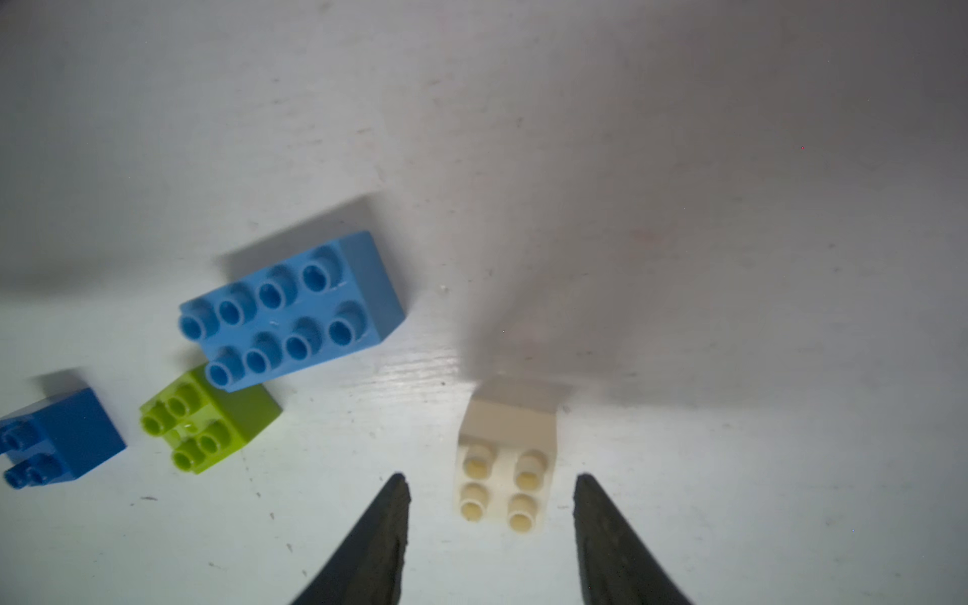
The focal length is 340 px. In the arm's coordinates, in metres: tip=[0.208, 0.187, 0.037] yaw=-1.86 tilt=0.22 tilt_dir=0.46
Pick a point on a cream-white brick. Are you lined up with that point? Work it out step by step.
Cream-white brick: at (505, 429)
Where the gripper would land: (490, 463)
Error right in the picture ≈ 0.003 m
Error up in the picture ≈ 0.005 m
Picture right, in the arm's axes = (cos(yaw), sin(yaw)) = (cos(-1.86), sin(-1.86)) = (-0.285, -0.958)
Picture up, in the arm's axes = (-sin(yaw), cos(yaw)) = (0.958, -0.285)
Move = error right · picture right + error up · picture up = 0.003 · (-0.285, -0.958) + 0.005 · (0.958, -0.285) = (0.004, -0.004) m
New position = tip + move = (0.208, 0.187) + (0.004, -0.004) = (0.212, 0.183) m
Distance to move = √(0.004² + (-0.004)²) = 0.006 m
Lined up (within 0.02 m)? 0.006 < 0.02, so yes
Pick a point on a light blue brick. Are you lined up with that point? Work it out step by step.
Light blue brick: at (292, 309)
Where the gripper would land: (490, 463)
Error right in the picture ≈ -0.063 m
Error up in the picture ≈ 0.044 m
Picture right, in the arm's axes = (cos(yaw), sin(yaw)) = (cos(-1.86), sin(-1.86)) = (-0.285, -0.958)
Picture up, in the arm's axes = (-sin(yaw), cos(yaw)) = (0.958, -0.285)
Move = error right · picture right + error up · picture up = -0.063 · (-0.285, -0.958) + 0.044 · (0.958, -0.285) = (0.060, 0.048) m
New position = tip + move = (0.208, 0.187) + (0.060, 0.048) = (0.268, 0.235) m
Distance to move = √(0.060² + 0.048²) = 0.077 m
Lined up (within 0.02 m)? 0.077 ≥ 0.02, so no
